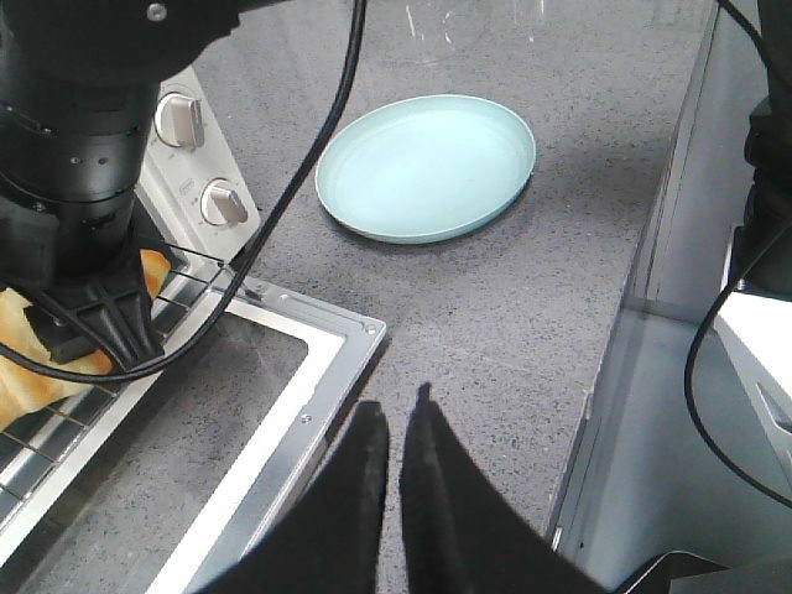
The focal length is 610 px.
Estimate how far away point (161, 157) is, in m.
0.41
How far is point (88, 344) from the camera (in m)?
0.33
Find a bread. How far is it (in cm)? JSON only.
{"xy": [26, 390], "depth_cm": 34.3}
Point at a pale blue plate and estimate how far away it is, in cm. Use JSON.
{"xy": [425, 170], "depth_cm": 56.9}
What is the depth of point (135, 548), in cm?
37.6
